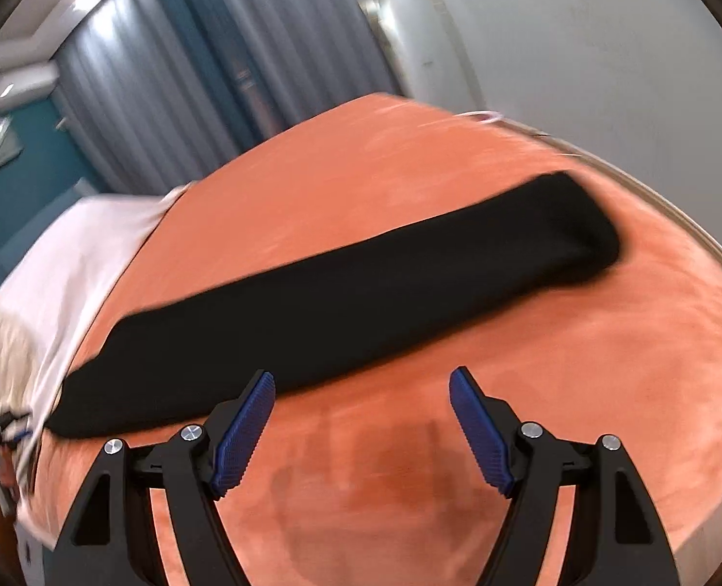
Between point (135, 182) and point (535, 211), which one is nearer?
point (535, 211)

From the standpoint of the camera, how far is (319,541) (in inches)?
4.85

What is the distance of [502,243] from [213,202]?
0.804 m

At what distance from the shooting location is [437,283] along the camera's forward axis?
0.696ft

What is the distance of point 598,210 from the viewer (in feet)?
0.605

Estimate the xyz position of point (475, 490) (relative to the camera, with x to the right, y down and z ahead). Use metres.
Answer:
(0.057, 0.097, 0.118)

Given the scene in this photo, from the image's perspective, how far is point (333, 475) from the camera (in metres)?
0.152

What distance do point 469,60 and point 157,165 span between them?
2.386 meters

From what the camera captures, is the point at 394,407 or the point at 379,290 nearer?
the point at 394,407

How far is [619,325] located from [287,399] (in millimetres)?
234

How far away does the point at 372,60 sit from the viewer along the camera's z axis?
1.538 metres

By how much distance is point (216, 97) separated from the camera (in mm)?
1559

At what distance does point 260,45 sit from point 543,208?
2.056 metres

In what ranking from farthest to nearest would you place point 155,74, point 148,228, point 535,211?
point 155,74 > point 148,228 > point 535,211

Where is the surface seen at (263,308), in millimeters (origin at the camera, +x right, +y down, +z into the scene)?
(-89, 14, 267)

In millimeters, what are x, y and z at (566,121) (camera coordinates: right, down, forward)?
(945, -793, 983)

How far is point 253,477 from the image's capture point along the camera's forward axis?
6.47 inches

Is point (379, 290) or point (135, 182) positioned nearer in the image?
point (379, 290)

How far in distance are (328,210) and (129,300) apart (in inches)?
19.39

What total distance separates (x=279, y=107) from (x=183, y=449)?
6.909ft

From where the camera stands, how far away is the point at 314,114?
5.722 ft

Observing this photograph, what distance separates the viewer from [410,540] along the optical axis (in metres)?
0.110

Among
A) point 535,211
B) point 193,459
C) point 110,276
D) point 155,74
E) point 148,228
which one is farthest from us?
point 155,74
